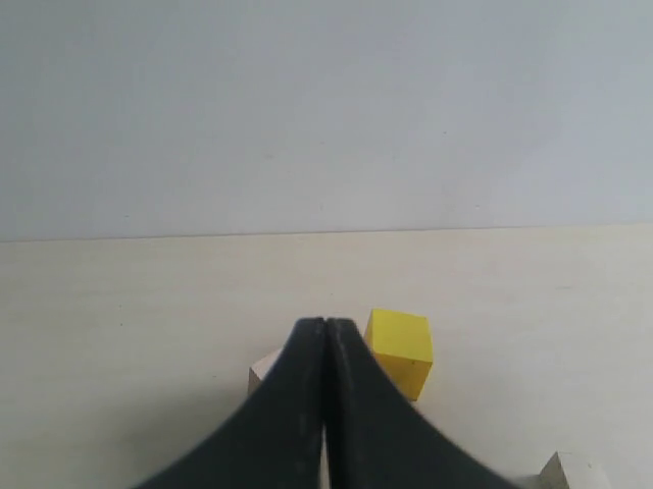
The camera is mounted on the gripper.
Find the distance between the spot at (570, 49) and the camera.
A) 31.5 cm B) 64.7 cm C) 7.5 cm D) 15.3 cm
B
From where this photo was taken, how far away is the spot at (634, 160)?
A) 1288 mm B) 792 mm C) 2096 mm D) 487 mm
B
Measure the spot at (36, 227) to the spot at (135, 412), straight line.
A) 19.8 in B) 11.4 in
B
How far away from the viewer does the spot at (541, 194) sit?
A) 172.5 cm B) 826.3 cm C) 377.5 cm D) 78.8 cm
D
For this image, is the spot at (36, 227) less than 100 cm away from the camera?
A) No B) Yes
B
